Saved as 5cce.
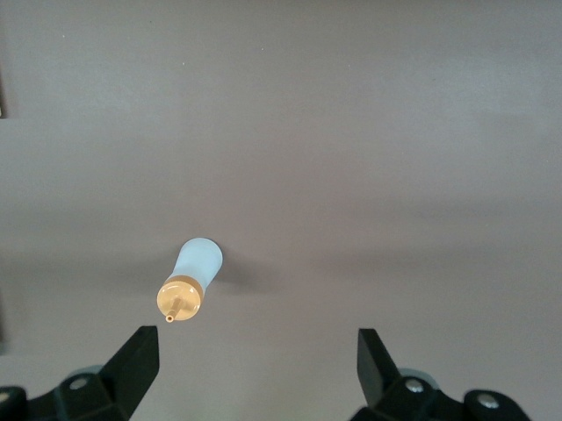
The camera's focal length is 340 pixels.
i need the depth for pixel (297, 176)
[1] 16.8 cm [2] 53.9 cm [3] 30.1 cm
[2] 53.9 cm

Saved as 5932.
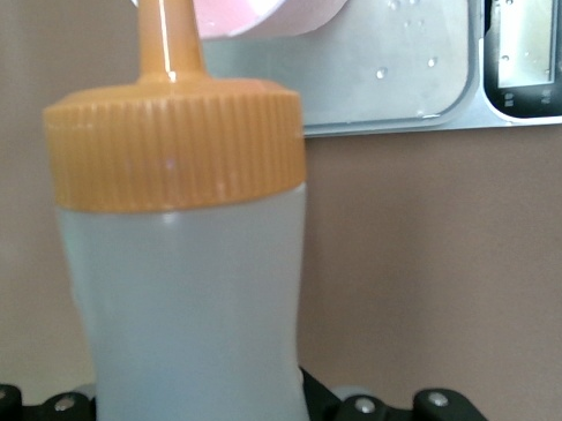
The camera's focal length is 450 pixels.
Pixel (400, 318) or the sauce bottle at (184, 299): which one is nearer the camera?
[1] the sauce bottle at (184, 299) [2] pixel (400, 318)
[1] the sauce bottle at (184, 299)

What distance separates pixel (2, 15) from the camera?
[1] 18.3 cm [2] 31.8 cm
[2] 31.8 cm

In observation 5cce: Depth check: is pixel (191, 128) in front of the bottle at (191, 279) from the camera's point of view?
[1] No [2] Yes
[1] No

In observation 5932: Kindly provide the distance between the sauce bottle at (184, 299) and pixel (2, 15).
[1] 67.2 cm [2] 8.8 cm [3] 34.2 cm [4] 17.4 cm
[3] 34.2 cm

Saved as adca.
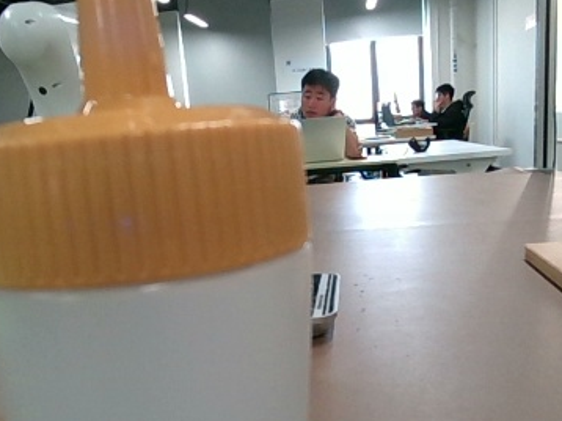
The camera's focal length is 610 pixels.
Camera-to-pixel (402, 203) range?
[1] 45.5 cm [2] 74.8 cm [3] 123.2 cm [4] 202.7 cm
[3] 123.2 cm

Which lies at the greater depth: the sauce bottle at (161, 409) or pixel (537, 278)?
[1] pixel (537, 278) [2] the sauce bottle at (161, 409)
[1] pixel (537, 278)

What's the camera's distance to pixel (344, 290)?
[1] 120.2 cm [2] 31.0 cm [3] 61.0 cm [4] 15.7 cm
[3] 61.0 cm

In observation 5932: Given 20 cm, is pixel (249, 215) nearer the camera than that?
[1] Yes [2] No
[1] Yes

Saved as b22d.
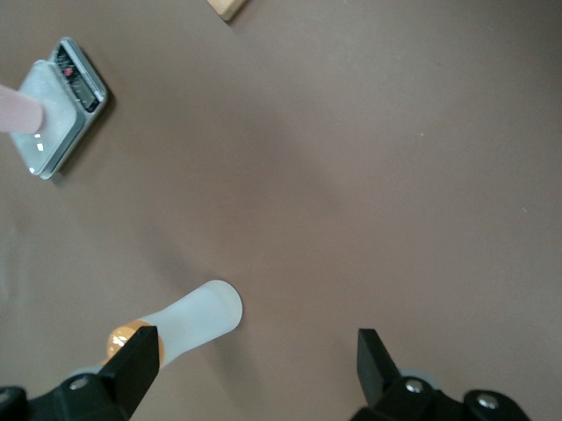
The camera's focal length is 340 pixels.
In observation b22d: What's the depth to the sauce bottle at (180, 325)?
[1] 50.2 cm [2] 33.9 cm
[2] 33.9 cm

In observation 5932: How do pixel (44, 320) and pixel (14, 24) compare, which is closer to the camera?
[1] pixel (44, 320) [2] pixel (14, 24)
[2] pixel (14, 24)

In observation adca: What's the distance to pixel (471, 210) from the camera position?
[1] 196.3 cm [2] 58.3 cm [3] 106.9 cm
[3] 106.9 cm

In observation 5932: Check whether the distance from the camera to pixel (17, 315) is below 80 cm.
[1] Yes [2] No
[1] Yes

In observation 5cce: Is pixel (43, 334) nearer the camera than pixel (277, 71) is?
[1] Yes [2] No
[2] No

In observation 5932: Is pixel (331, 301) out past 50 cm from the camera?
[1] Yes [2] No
[2] No

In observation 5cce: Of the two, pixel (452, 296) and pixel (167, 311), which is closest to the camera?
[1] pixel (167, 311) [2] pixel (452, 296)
[1] pixel (167, 311)

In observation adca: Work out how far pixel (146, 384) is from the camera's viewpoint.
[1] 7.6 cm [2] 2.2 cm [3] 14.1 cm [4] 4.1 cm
[1] 7.6 cm

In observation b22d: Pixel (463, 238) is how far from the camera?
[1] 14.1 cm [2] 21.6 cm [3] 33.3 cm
[3] 33.3 cm

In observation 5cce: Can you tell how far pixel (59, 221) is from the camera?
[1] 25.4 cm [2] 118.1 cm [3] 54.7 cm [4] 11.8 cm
[3] 54.7 cm

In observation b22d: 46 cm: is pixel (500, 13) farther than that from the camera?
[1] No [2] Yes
[1] No

